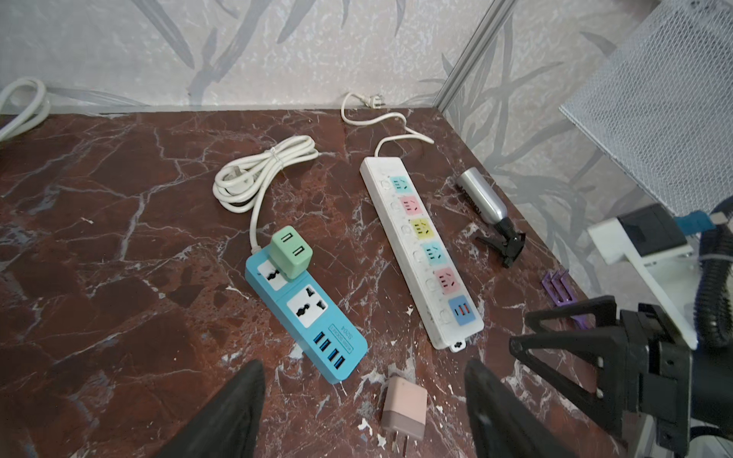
- Am I right that pixel (429, 282) is closer to the camera than the blue power strip located at (306, 317), or not?
- no
- I need to know which of pixel (338, 181) and the pink plug located at (404, 408) is farther from the camera. Tell me briefly.
- Pixel (338, 181), I'd say.
- So how far away from us is the green plug located at (291, 253) in this picture? I need it in mm. Tell me briefly.
- Somewhere near 257 mm.
